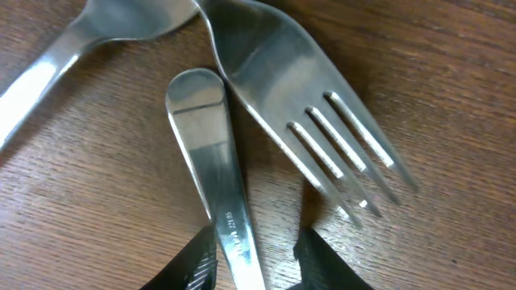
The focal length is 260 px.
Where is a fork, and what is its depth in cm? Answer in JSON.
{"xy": [296, 95], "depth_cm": 7.8}
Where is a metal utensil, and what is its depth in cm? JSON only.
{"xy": [196, 101], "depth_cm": 8.0}
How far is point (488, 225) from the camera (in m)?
0.089
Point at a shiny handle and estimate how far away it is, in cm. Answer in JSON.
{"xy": [24, 95], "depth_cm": 8.6}
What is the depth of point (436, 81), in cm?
7.6
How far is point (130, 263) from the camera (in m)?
0.107
